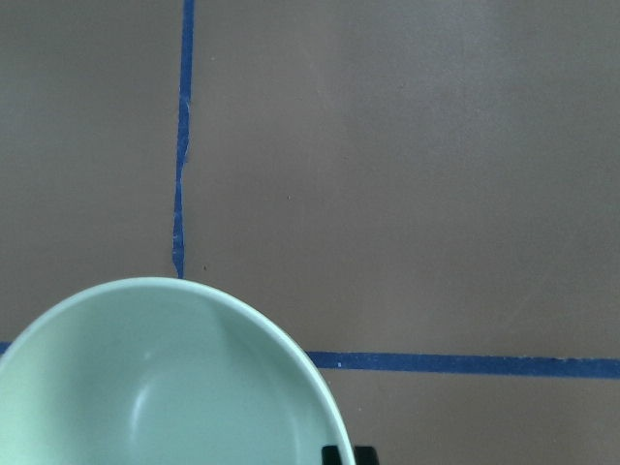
> Compute the depth of the surface at [443, 143] in camera coordinates. Report lengths in inches. Digits only.
10.5
> Which is nearer to the camera, would you say: the surface at [131, 373] or the surface at [561, 306]?
surface at [131, 373]
> farther from camera: the surface at [149, 440] or the surface at [549, 105]?
surface at [549, 105]
> Give me the range from the camera to the surface at [435, 333]. Report lengths in inches. Digits only.
10.0
> What is the depth value of the surface at [512, 109]? Report lengths in inches. Digits only.
10.1
> The surface at [149, 440] from the surface at [561, 306], distance? Report lengths in inches. Digits only.
8.3
